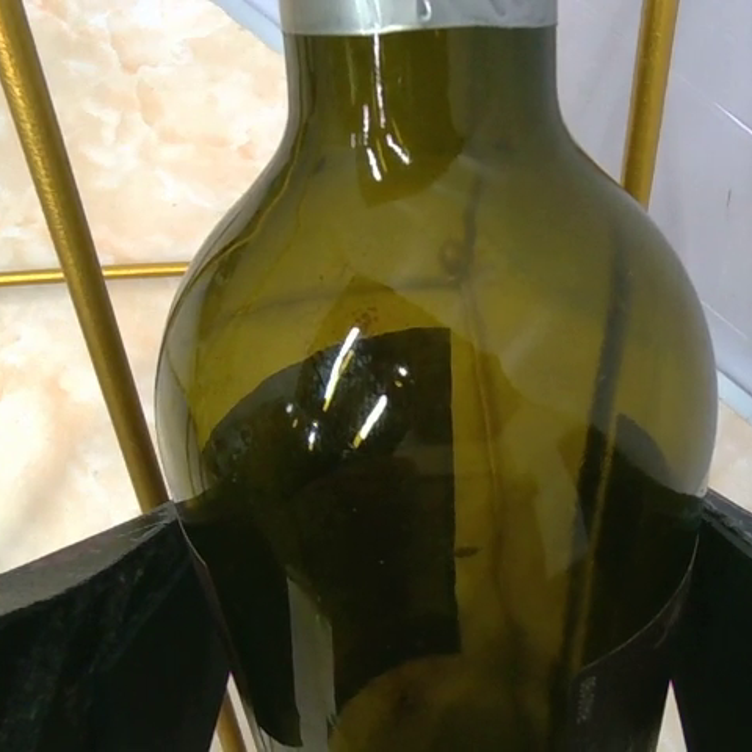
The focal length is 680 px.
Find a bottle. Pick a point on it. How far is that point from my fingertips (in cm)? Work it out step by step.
Where the fingertips would meet: at (451, 474), depth ≈ 14.9 cm
Bottle: at (437, 383), depth ≈ 7.2 cm
Forward = object depth − fingertip depth = 7.2 − 14.9 = -7.7 cm
Right of the fingertips ≈ 0.1 cm
Down from the fingertips ≈ -2.0 cm
Total distance = √(forward² + right² + down²) = √((-7.7)² + 0.1² + (-2.0)²) = 8.0 cm
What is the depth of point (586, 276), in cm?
7.5
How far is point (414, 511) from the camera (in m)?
0.075
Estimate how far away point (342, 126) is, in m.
0.072
